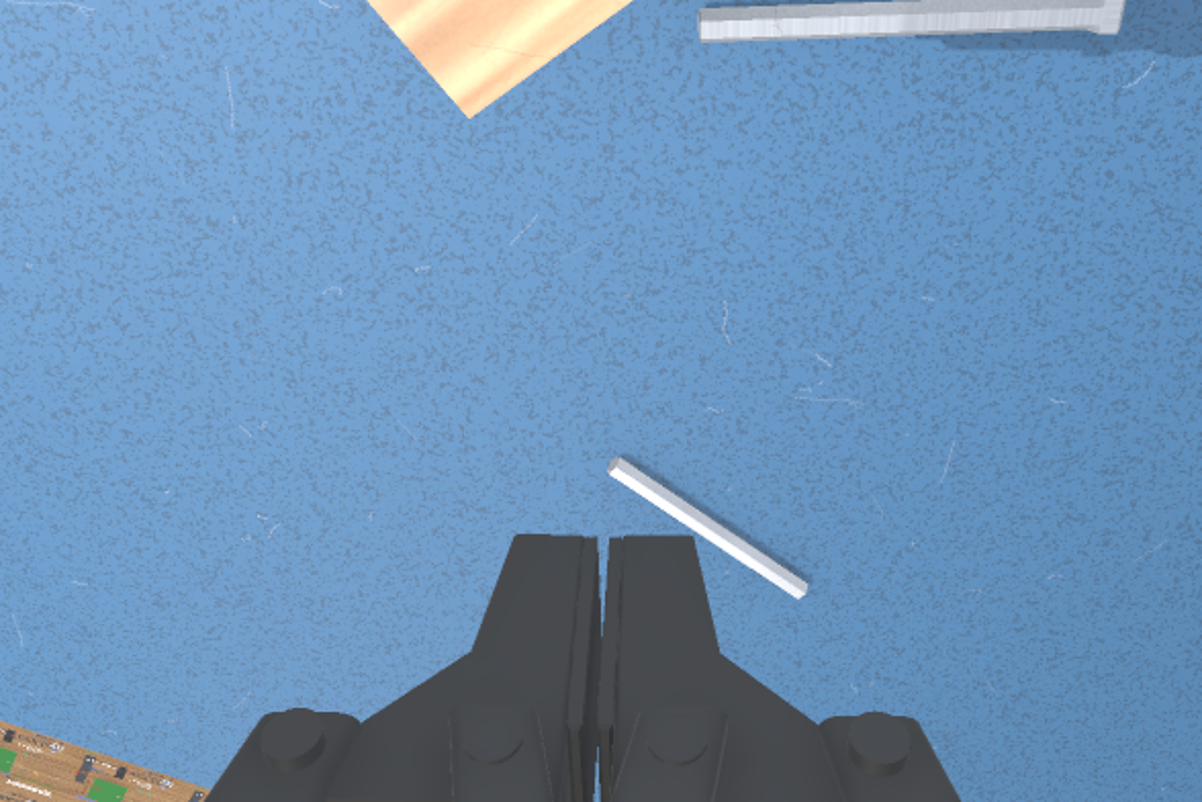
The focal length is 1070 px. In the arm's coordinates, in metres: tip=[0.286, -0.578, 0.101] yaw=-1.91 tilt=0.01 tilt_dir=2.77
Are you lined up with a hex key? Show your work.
Hex key: at (965, 11)
Where the gripper would land: (640, 70)
Offset right in the image: about 0.067 m
Offset up in the image: about 0.014 m
Image right, in the arm's axes = (cos(yaw), sin(yaw)) = (cos(-1.91), sin(-1.91)) = (-0.333, -0.943)
Image up, in the arm's axes = (-sin(yaw), cos(yaw)) = (0.943, -0.333)
Move = offset right * image right + offset up * image up = 0.067 * (-0.333, -0.943) + 0.014 * (0.943, -0.333) = (-0.009, -0.068) m
New position = tip + move = (0.286, -0.578) + (-0.009, -0.068) = (0.277, -0.646) m
Distance to move = sqrt((-0.009)^2 + (-0.068)^2) = 0.069 m
Lined up (within 0.02 m)? 0.069 >= 0.02, so no
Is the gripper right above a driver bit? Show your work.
Driver bit: at (706, 526)
Where the gripper would land: (640, 70)
Offset right in the image: about 0.017 m
Offset up in the image: about -0.132 m
Image right, in the arm's axes = (cos(yaw), sin(yaw)) = (cos(-1.91), sin(-1.91)) = (-0.333, -0.943)
Image up, in the arm's axes = (-sin(yaw), cos(yaw)) = (0.943, -0.333)
Move = offset right * image right + offset up * image up = 0.017 * (-0.333, -0.943) + (-0.132) * (0.943, -0.333) = (-0.130, 0.028) m
New position = tip + move = (0.286, -0.578) + (-0.130, 0.028) = (0.156, -0.550) m
Distance to move = sqrt((-0.130)^2 + 0.028^2) = 0.133 m
Lined up (within 0.02 m)? 0.133 >= 0.02, so no
